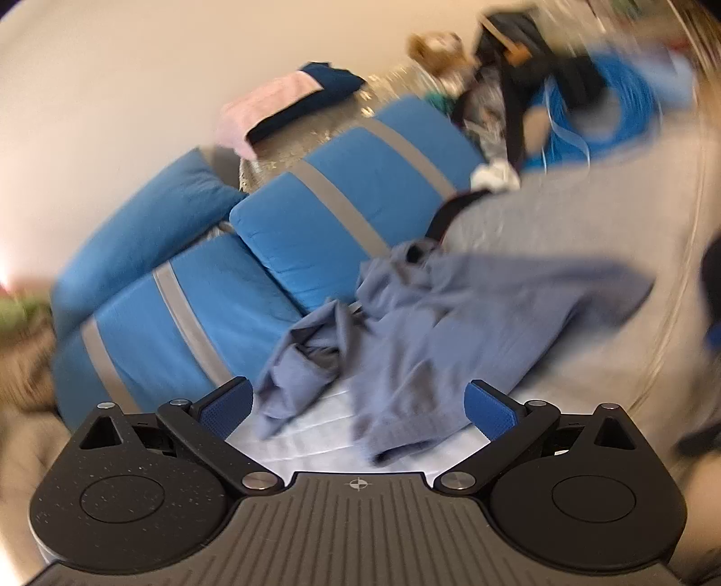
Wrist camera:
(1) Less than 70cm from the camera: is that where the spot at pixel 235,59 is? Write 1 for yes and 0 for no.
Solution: 0
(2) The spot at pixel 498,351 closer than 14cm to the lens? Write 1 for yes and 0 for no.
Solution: 0
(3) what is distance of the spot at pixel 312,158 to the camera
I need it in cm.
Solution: 71.2cm
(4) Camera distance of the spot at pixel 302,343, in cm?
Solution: 50.9cm
